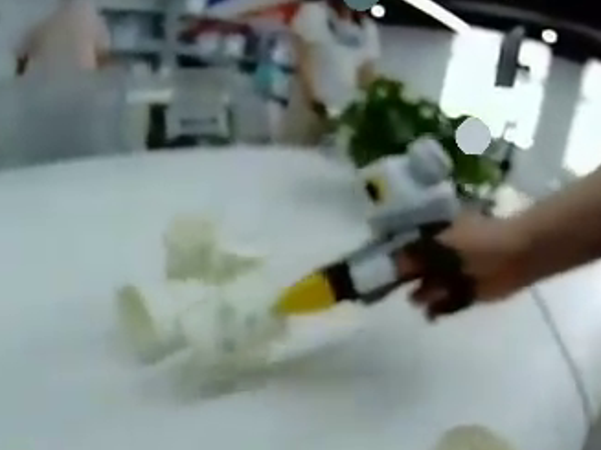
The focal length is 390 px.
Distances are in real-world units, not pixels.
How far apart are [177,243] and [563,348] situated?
0.596m

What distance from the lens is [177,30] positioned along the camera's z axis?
461.5 centimetres

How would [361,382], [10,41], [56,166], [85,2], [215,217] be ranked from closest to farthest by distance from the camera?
[361,382], [215,217], [56,166], [85,2], [10,41]

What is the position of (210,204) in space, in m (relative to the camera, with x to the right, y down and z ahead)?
(-0.176, -0.042, 0.762)

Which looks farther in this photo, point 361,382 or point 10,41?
point 10,41

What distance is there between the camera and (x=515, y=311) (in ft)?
1.928

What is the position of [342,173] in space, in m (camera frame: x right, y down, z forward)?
(0.131, -0.160, 1.200)

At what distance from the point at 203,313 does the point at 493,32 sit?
243.61 inches

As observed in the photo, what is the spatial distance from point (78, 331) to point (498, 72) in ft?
8.091

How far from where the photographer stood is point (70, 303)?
395 mm

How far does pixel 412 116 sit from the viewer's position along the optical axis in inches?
30.54

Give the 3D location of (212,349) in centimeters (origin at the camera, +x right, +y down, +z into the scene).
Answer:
(-7.5, 10.6, 31.6)

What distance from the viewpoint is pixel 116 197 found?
73.1cm

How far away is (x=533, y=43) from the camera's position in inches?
176.19

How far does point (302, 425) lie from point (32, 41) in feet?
8.142

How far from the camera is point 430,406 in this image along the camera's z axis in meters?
0.353

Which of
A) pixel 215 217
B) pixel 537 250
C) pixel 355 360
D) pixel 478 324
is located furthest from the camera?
pixel 215 217

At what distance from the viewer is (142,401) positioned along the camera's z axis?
29.3 centimetres

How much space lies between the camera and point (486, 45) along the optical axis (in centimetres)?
497.2

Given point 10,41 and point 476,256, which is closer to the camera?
point 476,256

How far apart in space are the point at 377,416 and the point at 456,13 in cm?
630.8

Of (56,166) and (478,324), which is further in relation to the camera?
(56,166)

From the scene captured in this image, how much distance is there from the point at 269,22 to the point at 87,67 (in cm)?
404.1
